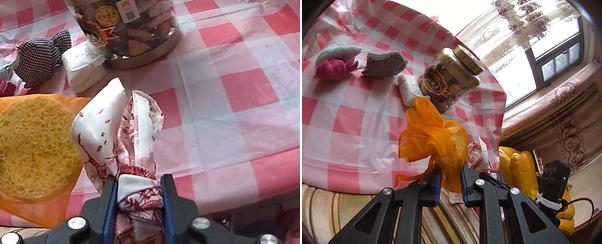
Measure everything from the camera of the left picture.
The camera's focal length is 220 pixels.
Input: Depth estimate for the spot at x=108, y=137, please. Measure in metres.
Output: 0.120 metres
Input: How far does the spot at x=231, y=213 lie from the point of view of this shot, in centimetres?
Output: 19.8 centimetres
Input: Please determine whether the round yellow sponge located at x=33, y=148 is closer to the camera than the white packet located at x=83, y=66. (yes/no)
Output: yes
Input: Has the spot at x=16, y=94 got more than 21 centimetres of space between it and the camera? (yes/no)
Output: yes
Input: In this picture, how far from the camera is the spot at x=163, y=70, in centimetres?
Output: 29.0 centimetres
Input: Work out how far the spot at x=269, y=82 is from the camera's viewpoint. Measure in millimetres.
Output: 233 millimetres
